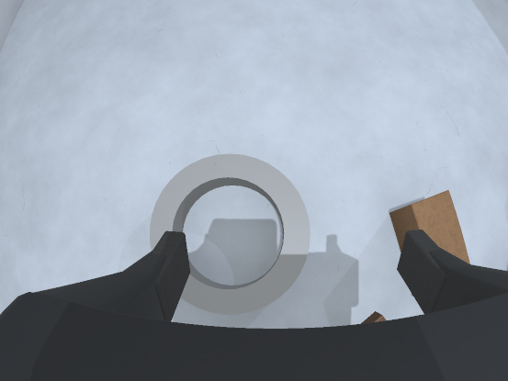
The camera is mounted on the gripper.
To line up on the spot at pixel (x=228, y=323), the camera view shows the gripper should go down.
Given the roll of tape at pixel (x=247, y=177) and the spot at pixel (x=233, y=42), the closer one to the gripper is the roll of tape.
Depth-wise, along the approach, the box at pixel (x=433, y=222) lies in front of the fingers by 72 millimeters.
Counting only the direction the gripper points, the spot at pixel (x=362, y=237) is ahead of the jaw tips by 104 millimeters.
